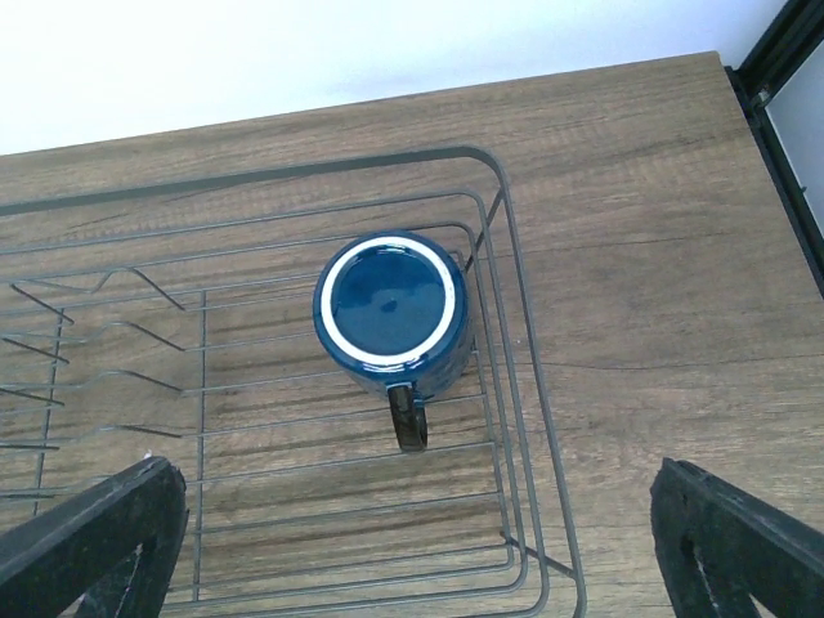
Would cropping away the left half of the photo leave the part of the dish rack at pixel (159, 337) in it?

No.

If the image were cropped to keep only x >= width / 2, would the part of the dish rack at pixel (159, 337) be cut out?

Yes.

